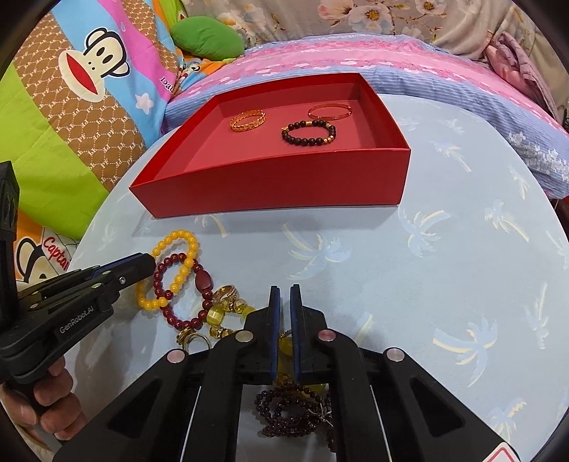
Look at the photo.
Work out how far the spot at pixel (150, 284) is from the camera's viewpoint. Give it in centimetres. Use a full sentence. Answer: As far as I can tell, the spot at pixel (150, 284) is 16.2 centimetres from the camera.
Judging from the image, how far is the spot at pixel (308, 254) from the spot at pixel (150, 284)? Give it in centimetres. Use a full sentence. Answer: A string stretched from the spot at pixel (308, 254) to the spot at pixel (150, 284) would measure 13.7 centimetres.
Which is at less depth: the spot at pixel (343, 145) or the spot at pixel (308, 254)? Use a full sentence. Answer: When the spot at pixel (343, 145) and the spot at pixel (308, 254) are compared by distance to the camera, the closer is the spot at pixel (308, 254).
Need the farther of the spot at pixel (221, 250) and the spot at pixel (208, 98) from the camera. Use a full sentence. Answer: Of the spot at pixel (221, 250) and the spot at pixel (208, 98), the camera is farther from the spot at pixel (208, 98).
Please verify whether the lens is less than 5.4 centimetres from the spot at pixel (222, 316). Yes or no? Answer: No
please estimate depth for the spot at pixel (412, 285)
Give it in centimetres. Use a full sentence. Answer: Looking through the camera, the spot at pixel (412, 285) is about 11.7 centimetres away.
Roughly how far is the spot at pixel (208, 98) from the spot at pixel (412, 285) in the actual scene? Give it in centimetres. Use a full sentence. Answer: A string stretched from the spot at pixel (208, 98) to the spot at pixel (412, 285) would measure 49.9 centimetres.
